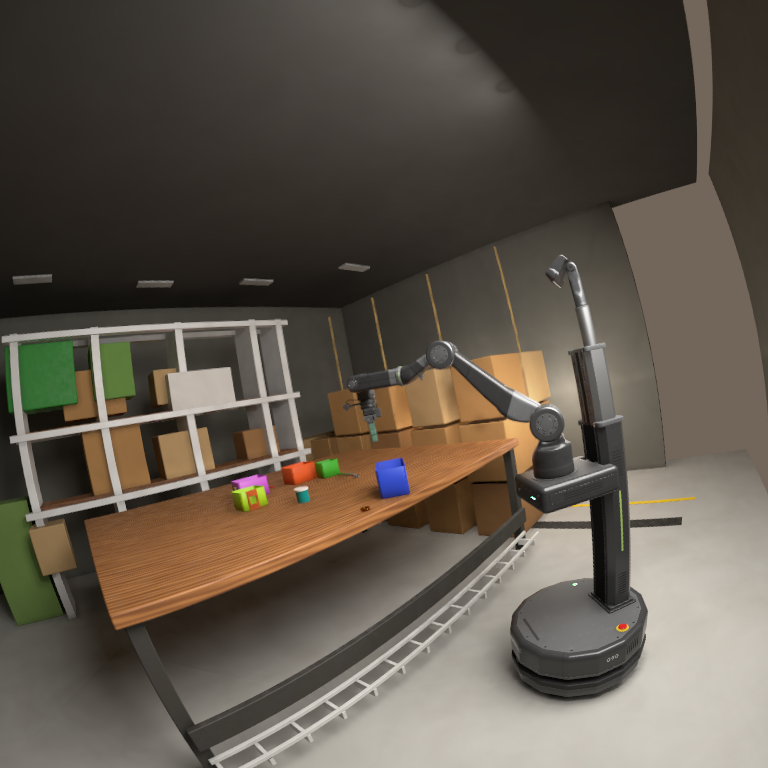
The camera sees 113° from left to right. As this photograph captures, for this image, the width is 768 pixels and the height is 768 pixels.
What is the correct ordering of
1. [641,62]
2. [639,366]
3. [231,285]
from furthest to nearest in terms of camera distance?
[231,285] → [639,366] → [641,62]

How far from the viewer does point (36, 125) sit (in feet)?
3.140

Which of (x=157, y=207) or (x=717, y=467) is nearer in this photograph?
(x=157, y=207)

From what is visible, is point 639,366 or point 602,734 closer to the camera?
point 602,734

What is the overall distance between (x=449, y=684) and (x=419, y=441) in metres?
2.035

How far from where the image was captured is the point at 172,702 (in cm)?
77.1

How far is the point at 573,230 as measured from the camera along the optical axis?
345.2 cm

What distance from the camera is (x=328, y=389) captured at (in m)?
5.519

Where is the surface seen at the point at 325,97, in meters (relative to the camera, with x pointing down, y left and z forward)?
(-1.379, 0.281, 1.513)

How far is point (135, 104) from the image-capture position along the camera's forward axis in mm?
1158

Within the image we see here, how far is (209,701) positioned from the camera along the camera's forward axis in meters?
1.234

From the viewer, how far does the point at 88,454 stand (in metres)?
2.338

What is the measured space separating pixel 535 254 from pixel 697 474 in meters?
2.728

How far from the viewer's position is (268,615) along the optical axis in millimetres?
2086

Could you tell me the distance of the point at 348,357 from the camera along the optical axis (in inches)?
231.94

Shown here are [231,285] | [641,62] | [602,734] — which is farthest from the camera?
[231,285]

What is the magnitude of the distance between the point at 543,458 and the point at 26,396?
10.741ft

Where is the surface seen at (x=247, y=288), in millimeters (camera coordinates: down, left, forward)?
(-1061, 1517, 4072)

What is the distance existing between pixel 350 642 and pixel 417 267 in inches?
163.54

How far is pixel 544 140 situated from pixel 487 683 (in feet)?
9.972

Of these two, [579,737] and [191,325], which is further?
[191,325]

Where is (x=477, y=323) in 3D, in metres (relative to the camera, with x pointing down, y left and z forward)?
(-0.698, -1.079, 4.382)

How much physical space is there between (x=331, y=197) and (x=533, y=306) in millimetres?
2428
